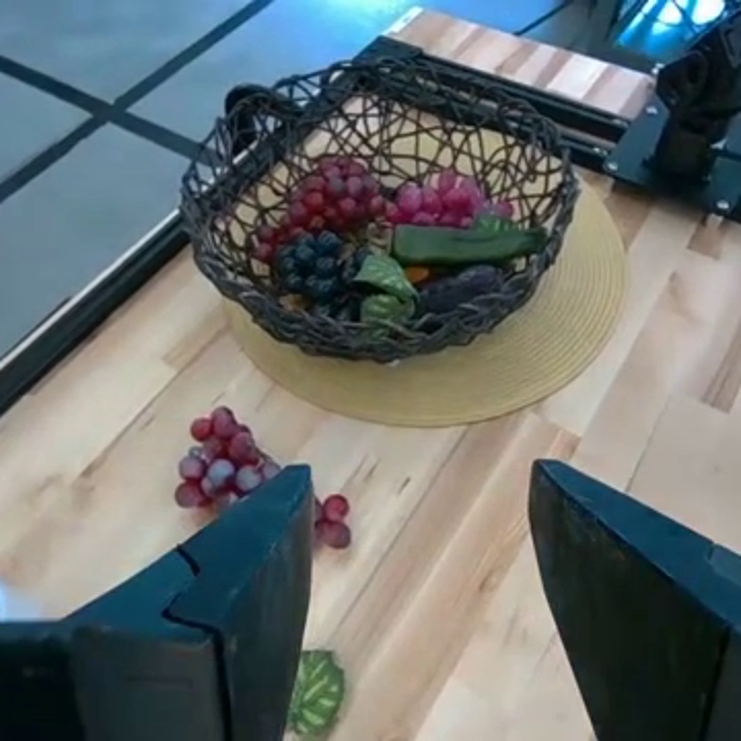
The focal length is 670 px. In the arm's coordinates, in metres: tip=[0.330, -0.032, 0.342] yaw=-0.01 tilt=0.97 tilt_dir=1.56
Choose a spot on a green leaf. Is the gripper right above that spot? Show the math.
Green leaf: at (318, 690)
Where the gripper would land: below the picture
Gap right in the picture ≈ -0.036 m
Gap up in the picture ≈ 0.034 m
Picture right, in the arm's axes = (cos(yaw), sin(yaw)) = (cos(-0.01), sin(-0.01)) = (1.000, -0.010)
Picture up, in the arm's axes = (-sin(yaw), cos(yaw)) = (0.010, 1.000)
Move = gap right × picture right + gap up × picture up = -0.036 × (1.000, -0.010) + 0.034 × (0.010, 1.000) = (-0.036, 0.034) m
New position = tip + move = (0.330, -0.032) + (-0.036, 0.034) = (0.294, 0.002) m
Distance to move = √((-0.036)² + 0.034²) = 0.050 m
Lined up (within 0.02 m)? 0.050 ≥ 0.02, so no
